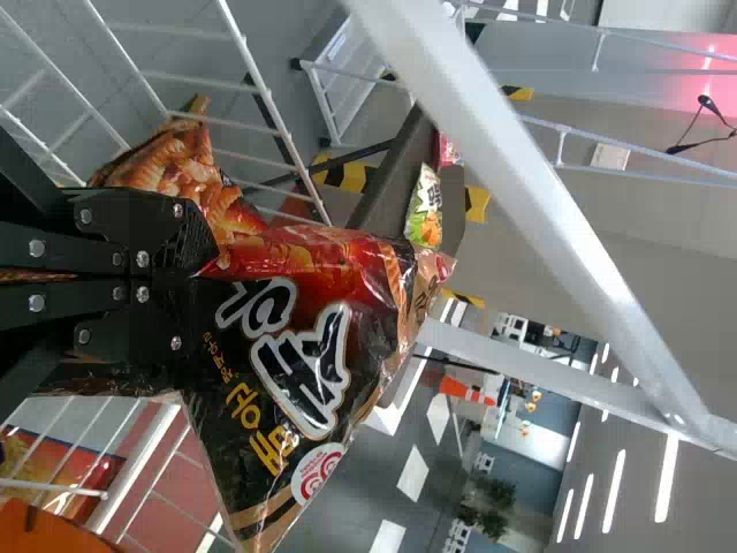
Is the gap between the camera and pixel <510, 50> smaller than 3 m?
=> yes
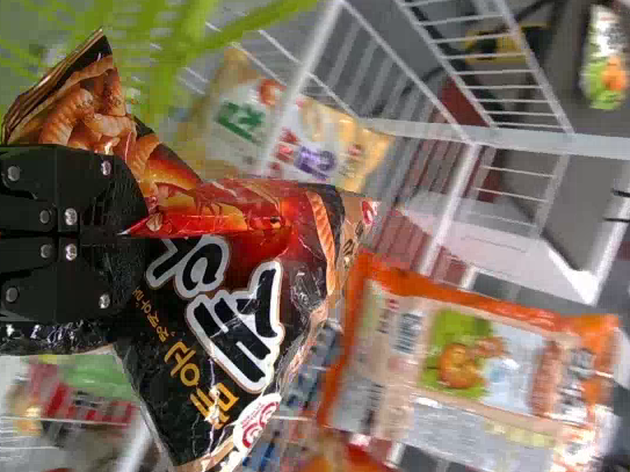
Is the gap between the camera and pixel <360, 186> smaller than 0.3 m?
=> no
